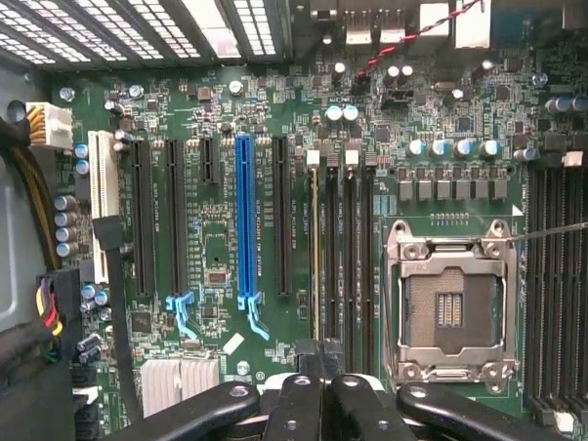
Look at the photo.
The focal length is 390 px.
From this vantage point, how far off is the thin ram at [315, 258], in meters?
0.221 m
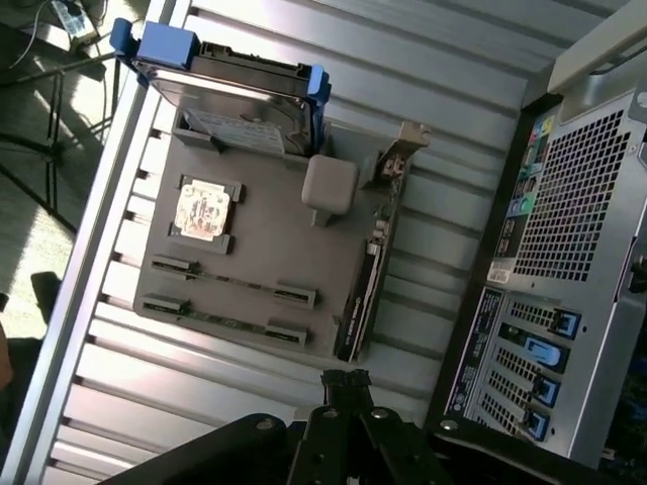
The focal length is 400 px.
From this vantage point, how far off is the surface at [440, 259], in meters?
0.370 m
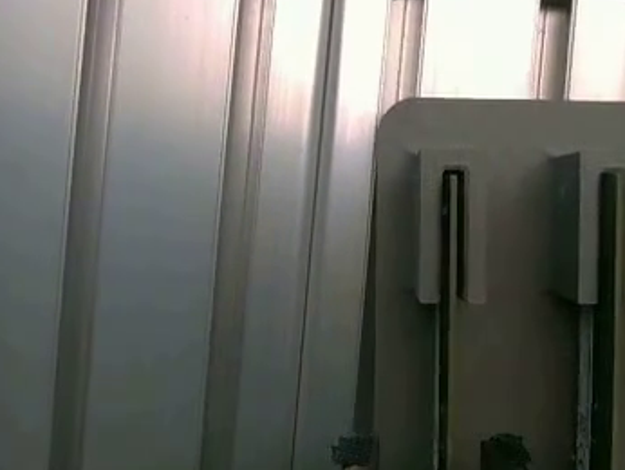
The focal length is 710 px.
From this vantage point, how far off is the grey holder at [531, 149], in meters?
0.179 m
